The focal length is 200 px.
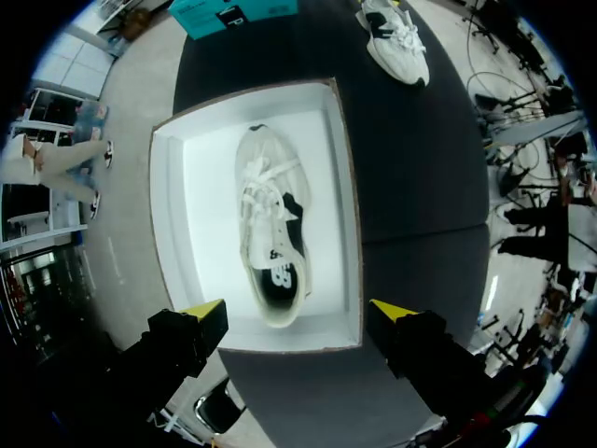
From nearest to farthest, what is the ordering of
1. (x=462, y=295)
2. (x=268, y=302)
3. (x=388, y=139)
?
(x=268, y=302)
(x=388, y=139)
(x=462, y=295)

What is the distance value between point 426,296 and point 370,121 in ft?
1.18

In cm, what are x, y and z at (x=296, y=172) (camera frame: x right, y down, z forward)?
(-0.5, -8.2, 27.4)

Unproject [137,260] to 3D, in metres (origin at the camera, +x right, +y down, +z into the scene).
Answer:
(-0.408, 0.079, 0.367)

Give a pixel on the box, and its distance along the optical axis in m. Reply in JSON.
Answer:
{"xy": [169, 204], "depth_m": 0.282}

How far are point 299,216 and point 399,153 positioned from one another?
215mm

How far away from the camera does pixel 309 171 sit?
31.5 cm

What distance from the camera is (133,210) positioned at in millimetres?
354

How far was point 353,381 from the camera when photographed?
371mm

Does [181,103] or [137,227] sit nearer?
[181,103]

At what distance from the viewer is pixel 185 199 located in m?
0.33

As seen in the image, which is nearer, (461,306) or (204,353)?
(204,353)

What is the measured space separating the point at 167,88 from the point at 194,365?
543 millimetres

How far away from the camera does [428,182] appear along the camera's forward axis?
30.4cm

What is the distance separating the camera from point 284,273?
0.30 meters

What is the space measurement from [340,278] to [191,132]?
0.38 meters

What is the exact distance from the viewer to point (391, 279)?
33.1cm

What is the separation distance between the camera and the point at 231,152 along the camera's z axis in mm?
316
